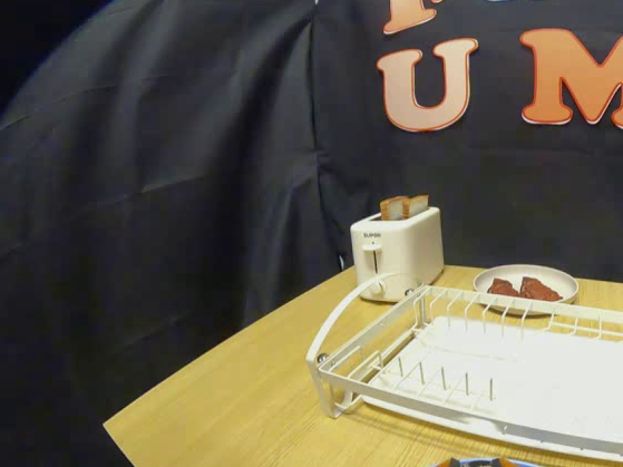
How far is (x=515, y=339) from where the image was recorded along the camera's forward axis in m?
0.416

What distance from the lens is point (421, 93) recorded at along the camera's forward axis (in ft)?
2.852

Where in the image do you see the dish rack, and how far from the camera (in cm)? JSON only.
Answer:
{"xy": [529, 378], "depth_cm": 32.9}

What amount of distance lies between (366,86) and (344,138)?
0.188m

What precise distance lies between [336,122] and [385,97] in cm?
15.9

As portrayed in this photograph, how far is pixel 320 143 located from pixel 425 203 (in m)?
0.477

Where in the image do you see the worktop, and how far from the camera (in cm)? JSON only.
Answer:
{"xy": [240, 445], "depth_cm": 34.4}

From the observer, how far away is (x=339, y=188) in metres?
1.086

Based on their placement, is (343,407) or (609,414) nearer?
(609,414)

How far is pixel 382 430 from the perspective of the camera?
0.315 meters

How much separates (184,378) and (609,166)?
0.936m

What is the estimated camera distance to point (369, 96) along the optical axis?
38.75 inches

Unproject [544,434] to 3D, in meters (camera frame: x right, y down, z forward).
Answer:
(0.164, 0.172, 0.190)

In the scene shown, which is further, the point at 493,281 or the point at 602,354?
the point at 493,281

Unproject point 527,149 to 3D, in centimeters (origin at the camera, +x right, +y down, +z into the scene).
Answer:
(45.6, -24.3, 70.9)

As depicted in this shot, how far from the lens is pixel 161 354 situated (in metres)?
0.868

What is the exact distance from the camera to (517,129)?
71.5cm

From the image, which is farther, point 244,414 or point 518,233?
point 518,233

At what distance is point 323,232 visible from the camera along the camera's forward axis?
3.614 feet
